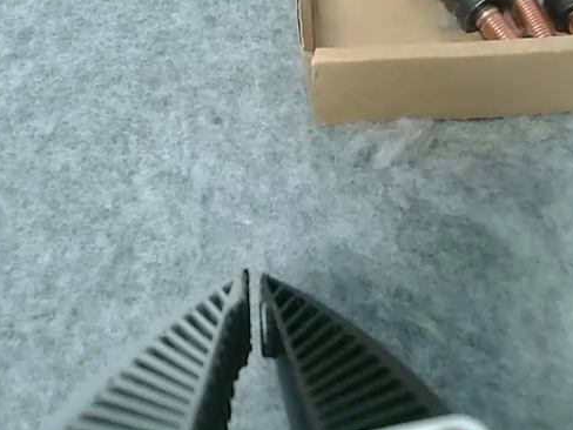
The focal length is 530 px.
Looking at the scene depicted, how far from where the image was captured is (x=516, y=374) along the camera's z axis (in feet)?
0.52

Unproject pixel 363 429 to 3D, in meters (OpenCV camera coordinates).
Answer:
(0.012, 0.032, 0.081)

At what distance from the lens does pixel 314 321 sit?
4.23 inches

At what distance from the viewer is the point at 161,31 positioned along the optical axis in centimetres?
22.6

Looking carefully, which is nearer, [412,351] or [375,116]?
[412,351]

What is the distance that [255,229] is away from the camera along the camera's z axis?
18.6 cm

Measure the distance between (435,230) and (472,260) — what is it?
0.050ft

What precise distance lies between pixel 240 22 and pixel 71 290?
12.6 centimetres

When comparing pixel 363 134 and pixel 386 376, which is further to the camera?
pixel 363 134

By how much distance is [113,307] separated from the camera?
0.18 m

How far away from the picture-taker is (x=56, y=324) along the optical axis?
179 mm

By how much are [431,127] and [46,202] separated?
0.14 m

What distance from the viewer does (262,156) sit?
197 mm

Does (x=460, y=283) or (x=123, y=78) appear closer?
(x=460, y=283)

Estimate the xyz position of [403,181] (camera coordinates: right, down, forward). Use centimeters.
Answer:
(4.2, -1.2, 18.7)

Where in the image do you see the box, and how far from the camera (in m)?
[494,74], 0.165 m

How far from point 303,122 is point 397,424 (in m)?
0.14

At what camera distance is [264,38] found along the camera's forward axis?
0.22 meters
